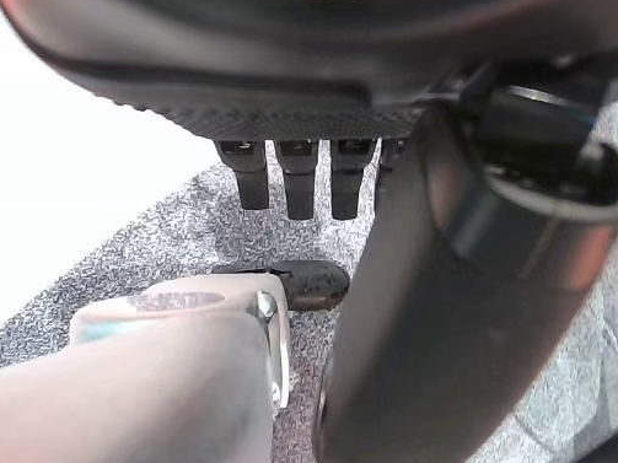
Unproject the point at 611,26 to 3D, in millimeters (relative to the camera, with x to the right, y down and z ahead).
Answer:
(38, -26, 47)

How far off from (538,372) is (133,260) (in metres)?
0.481

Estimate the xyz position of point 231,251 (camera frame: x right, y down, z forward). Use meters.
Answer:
(-0.099, 0.026, 0.485)

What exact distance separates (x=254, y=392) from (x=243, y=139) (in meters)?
0.101

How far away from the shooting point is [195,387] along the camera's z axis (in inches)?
4.28

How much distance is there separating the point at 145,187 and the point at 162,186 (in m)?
0.021

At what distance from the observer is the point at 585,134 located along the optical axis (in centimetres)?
4.9

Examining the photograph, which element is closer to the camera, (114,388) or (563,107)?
(563,107)

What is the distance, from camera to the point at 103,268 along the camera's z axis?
18.25 inches

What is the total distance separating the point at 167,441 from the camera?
83mm

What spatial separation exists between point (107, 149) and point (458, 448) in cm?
52.0

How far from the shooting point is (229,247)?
19.10 inches

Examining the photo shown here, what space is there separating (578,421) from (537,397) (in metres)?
0.074

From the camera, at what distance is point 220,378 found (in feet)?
0.405

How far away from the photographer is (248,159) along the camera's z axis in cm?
14.9

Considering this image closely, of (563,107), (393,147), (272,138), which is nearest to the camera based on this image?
(563,107)

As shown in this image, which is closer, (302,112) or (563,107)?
(563,107)

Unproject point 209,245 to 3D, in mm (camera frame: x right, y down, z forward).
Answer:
(-127, 18, 482)

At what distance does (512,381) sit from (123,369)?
105 millimetres

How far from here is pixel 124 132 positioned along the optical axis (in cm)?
48.8

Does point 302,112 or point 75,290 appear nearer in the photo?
point 302,112

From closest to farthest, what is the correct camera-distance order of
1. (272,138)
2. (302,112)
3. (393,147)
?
1. (302,112)
2. (272,138)
3. (393,147)

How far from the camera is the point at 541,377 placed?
0.530 meters
